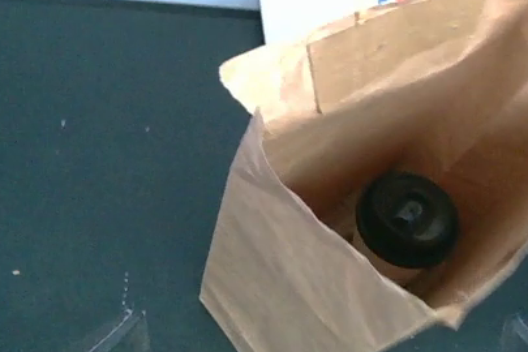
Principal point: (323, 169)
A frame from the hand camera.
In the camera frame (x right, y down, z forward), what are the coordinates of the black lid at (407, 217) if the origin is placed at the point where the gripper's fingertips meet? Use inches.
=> (2.6, 0.2, 12.4)
